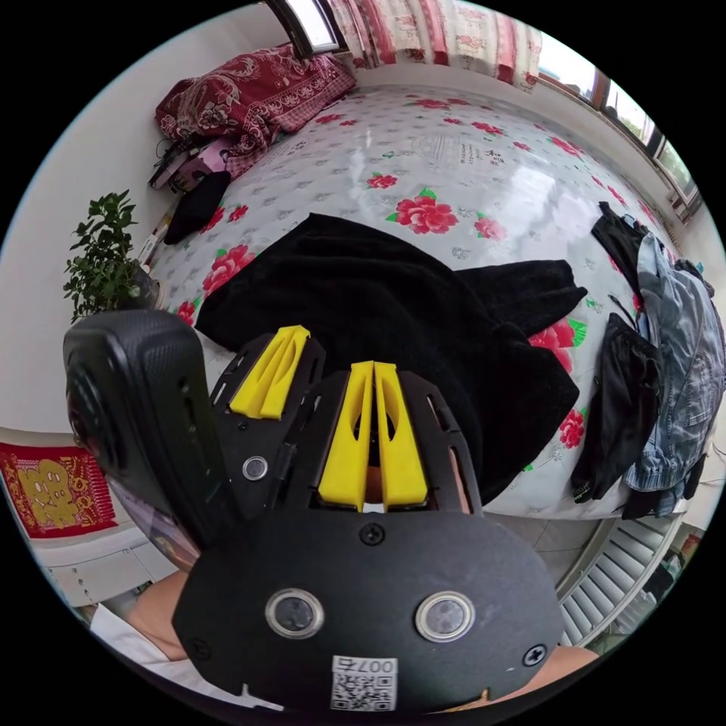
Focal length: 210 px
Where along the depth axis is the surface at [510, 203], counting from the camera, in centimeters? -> ~43.2 centimeters
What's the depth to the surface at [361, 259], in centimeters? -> ~41.4 centimeters
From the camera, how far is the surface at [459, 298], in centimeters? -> ~38.6 centimeters
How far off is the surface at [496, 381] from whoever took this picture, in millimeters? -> ~343 millimeters
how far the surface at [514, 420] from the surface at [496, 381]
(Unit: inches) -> ~3.1 inches
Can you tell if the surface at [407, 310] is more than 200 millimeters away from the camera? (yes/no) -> Yes
